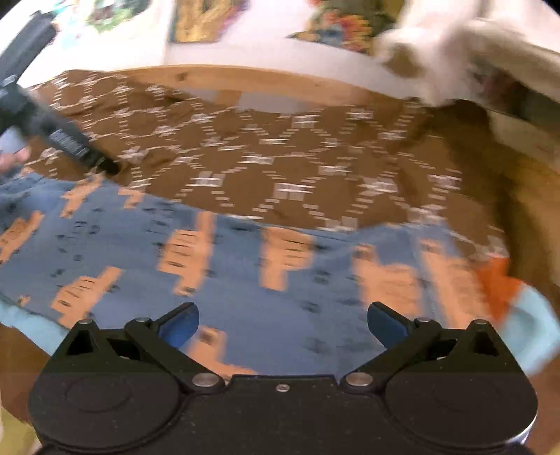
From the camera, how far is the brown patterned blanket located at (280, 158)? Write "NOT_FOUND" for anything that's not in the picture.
34.2 centimeters.
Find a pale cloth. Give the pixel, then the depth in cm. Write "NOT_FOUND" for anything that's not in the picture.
(455, 52), 19.4 centimeters
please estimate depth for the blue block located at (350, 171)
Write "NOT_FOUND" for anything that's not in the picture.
NOT_FOUND
